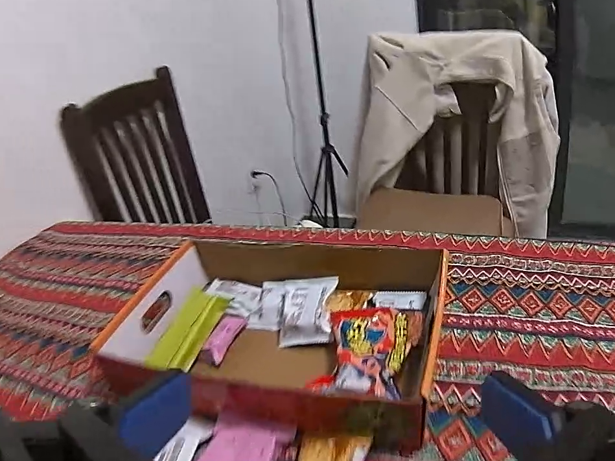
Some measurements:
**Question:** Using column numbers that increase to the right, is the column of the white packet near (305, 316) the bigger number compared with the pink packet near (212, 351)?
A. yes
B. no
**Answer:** A. yes

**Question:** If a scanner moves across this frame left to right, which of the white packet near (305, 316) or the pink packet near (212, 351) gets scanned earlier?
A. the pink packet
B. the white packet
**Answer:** A. the pink packet

